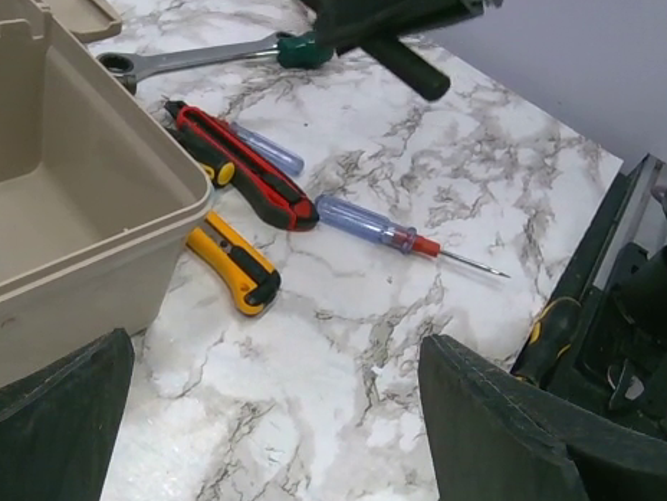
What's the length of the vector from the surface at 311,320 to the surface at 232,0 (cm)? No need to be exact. 44 centimeters
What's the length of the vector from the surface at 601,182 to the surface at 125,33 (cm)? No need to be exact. 52 centimeters
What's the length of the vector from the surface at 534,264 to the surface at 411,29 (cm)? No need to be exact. 25 centimeters
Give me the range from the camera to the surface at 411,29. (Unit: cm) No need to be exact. 33 centimeters
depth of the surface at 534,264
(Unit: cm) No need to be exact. 50 centimeters
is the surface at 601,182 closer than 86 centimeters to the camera Yes
